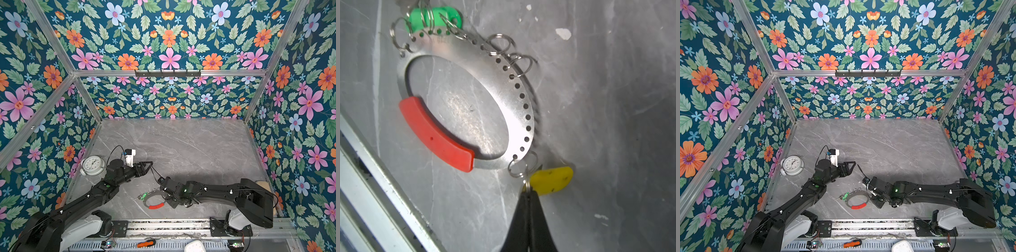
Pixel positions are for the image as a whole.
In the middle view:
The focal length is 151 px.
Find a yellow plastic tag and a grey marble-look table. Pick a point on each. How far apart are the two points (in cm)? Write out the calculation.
Yellow plastic tag: pixel (553, 180), depth: about 11.8 cm
Grey marble-look table: pixel (629, 99), depth: about 12.5 cm
Gap across the image: about 8.7 cm
Depth gap = 12.5 - 11.8 = 0.7 cm
Straight-line distance = sqrt(gap across the image^2 + depth gap^2) = sqrt(8.7^2 + 0.7^2) = 8.7 cm
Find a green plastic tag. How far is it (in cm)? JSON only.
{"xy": [441, 14], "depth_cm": 12.4}
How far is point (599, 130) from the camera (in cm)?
12.6
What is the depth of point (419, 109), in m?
0.13
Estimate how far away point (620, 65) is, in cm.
12.5
